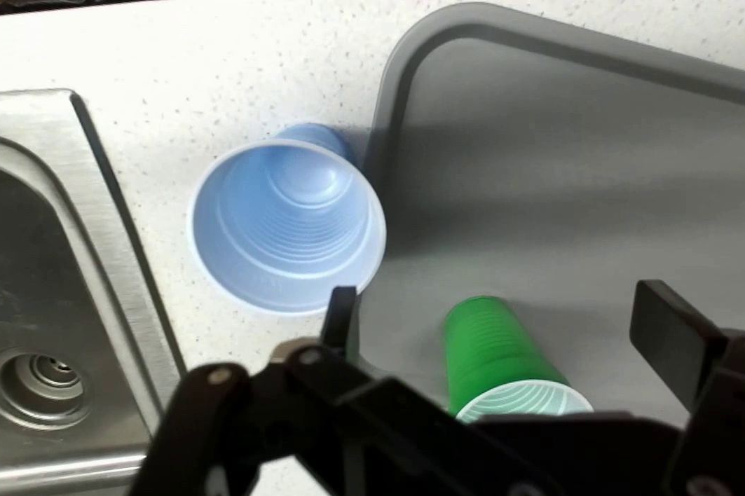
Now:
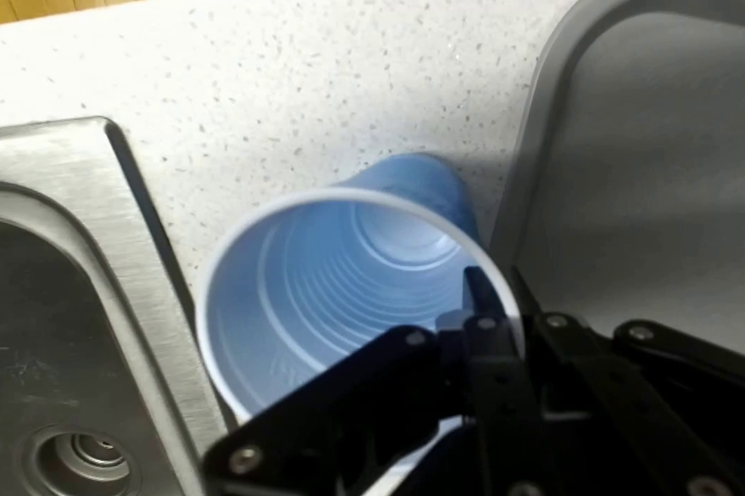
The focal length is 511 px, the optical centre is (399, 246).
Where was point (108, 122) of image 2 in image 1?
[72, 93]
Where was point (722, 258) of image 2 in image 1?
[528, 214]
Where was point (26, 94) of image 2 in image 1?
[10, 69]
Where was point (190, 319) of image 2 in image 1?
[137, 245]
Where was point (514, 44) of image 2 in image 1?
[372, 54]
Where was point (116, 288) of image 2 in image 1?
[76, 220]
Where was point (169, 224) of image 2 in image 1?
[118, 172]
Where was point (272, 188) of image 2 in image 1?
[197, 148]
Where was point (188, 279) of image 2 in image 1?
[133, 214]
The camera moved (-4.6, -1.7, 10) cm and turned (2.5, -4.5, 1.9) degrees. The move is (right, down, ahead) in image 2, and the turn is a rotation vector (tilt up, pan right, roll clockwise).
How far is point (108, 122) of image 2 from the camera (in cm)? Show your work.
Same point in image 1: (72, 93)
Lens distortion: small
Corrected for the turn = (72, 93) rotated by (-2.5, 4.5, -1.9) degrees = (125, 133)
Disparity in x = 125 - 108 = 17 px
Pixels from centre = 125 - 399 = -274 px
Depth = (focal length * move right - pixels from centre * move ahead) / disparity = (511 * (-4.6) - (-274) * 10) / 17 = (-2350.6 - (-2740)) / 17 = 389.4 / 17 = 22.9 cm
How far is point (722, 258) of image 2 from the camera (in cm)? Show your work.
Same point in image 1: (528, 214)
Lens distortion: small
Corrected for the turn = (528, 214) rotated by (-2.5, 4.5, -1.9) degrees = (571, 231)
Disparity in x = 571 - 722 = -151 px
Pixels from centre = 571 - 399 = 172 px
Depth = (focal length * move right - pixels from centre * move ahead) / disparity = (511 * (-4.6) - 172 * 10) / (-151) = (-2350.6 - 1720) / (-151) = -4070.6 / (-151) = 27.0 cm
